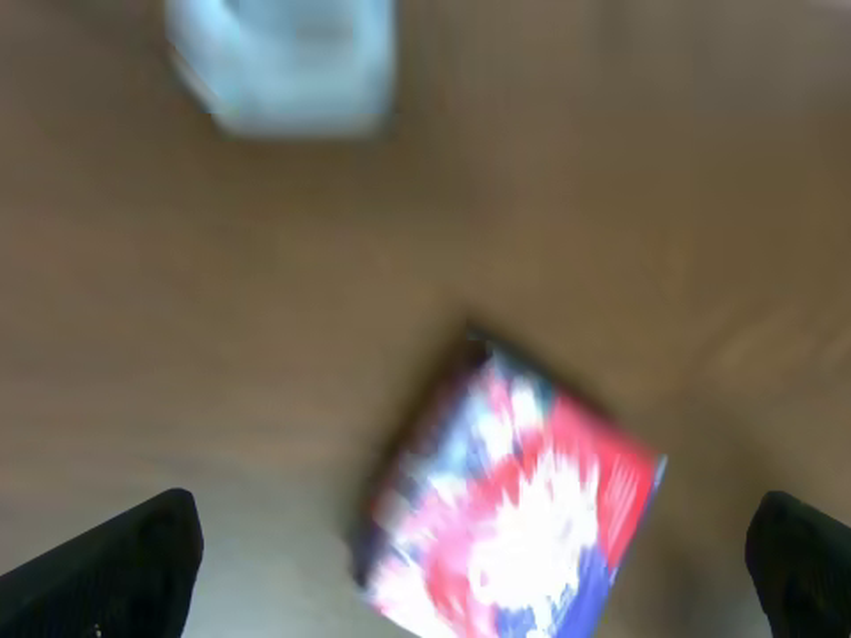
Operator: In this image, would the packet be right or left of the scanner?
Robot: Right.
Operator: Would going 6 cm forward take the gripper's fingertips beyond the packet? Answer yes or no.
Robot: No.
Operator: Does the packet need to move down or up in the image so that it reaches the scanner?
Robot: Up.
